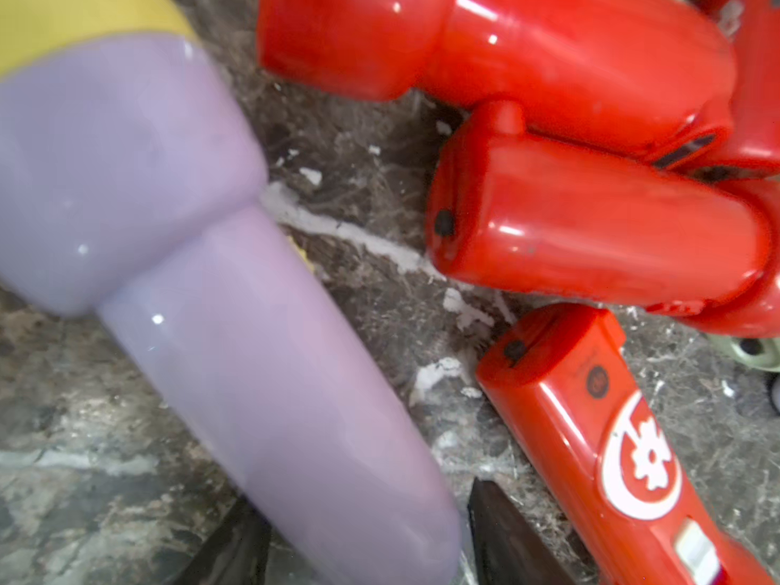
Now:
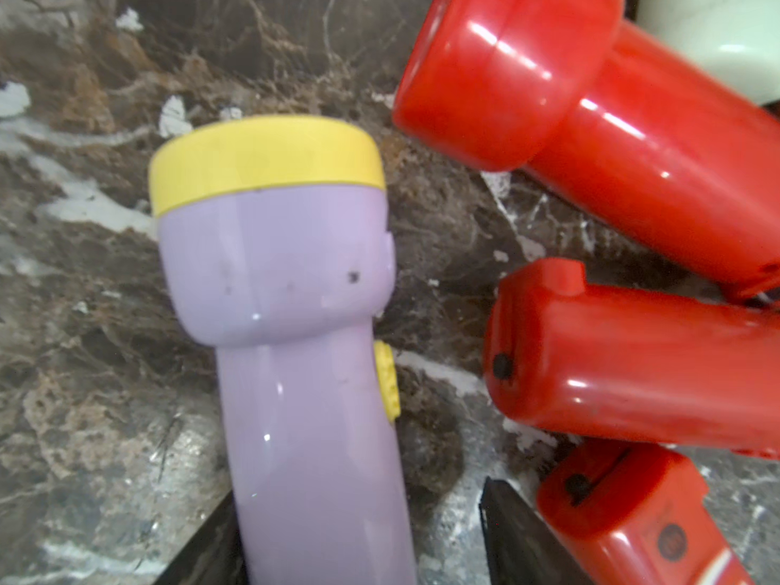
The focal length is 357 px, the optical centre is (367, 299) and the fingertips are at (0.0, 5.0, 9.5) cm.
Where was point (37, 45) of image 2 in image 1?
out of view
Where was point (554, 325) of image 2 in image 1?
[496, 165]
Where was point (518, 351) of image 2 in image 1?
[461, 203]
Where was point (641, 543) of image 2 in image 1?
[568, 389]
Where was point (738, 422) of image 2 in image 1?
[652, 274]
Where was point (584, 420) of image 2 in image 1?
[520, 271]
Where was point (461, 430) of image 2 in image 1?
[403, 308]
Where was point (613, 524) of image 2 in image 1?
[546, 372]
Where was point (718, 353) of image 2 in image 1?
[637, 206]
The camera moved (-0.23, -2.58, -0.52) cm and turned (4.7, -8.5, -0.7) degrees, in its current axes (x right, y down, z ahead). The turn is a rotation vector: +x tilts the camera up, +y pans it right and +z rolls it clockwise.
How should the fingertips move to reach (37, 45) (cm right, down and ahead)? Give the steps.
Same point in image 1: out of view, so can't triangulate
Depth ≈ 8.8 cm
Right of the camera ≈ -8.1 cm
Down from the camera ≈ -5.9 cm
From the fingertips = (right, down, depth) − fingertips = (-8.1, -5.9, 8.8) − (0.0, 5.0, 9.5) = (-8.1, -10.9, -0.7) cm
Would the fingertips close on that exact spot? no
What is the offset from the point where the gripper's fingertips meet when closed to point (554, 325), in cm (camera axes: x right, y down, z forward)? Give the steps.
Same point in image 1: (496, 165)
Lens distortion: small
Without the rotation = (496, 165) rotated by (-4.7, 8.5, 0.7) degrees = (557, 192)
Disparity in y = 192 − 325 = -133 px
Pixels from centre = 192 − 299 = -107 px
Depth = (focal length × move down − pixels from centre × move ahead) ÷ disparity = (357 × (-2.58) − (-107) × (-0.52)) ÷ (-133) = (-921.06 − 55.64) ÷ (-133) = -976.7 ÷ (-133) = 7.3 cm
Right of the camera = (x − centre x) × depth ÷ focal length = (554 − 367) × 7.3 ÷ 357 = 3.8 cm
Down from the camera = (y − centre y) × depth ÷ focal length = (325 − 299) × 7.3 ÷ 357 = 0.5 cm
From the fingertips = (right, down, depth) − fingertips = (3.8, 0.5, 7.3) − (0.0, 5.0, 9.5) = (3.8, -4.5, -2.2) cm
Would the fingertips close on that exact spot? no
